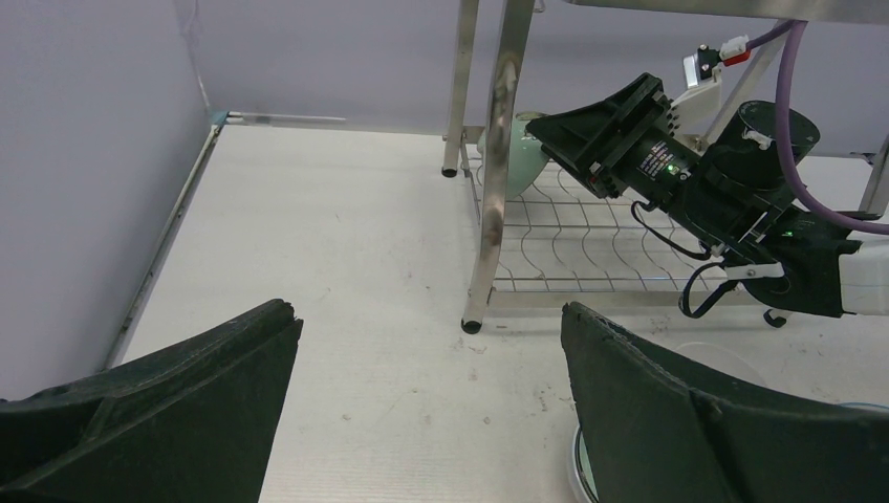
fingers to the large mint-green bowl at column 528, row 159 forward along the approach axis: 0.336 m
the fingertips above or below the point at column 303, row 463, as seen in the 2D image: above
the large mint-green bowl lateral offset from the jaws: 0.101 m to the right
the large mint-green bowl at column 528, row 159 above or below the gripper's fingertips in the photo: above
